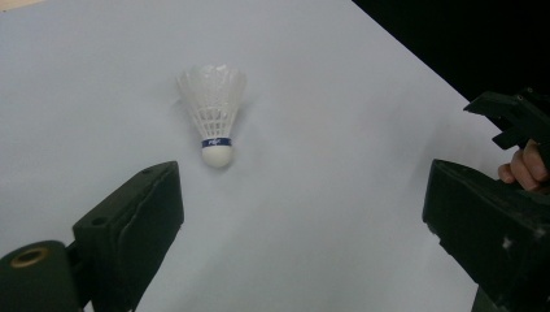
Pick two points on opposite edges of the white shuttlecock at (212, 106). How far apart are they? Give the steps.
Real span ≈ 8.1 cm
Opposite edges: (212, 65), (212, 165)
Apparent span = 165 - 65 = 100 px
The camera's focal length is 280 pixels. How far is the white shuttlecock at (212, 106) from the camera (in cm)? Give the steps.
Depth = focal length · real span / apparent span = 280 · 8.1 / 100 = 22.7 cm
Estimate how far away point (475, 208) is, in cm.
7.4
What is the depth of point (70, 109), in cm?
23.1
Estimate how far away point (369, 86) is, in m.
0.368
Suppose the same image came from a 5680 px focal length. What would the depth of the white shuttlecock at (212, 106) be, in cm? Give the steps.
Depth = focal length · real span / apparent span = 5680 · 8.1 / 100 = 460.1 cm
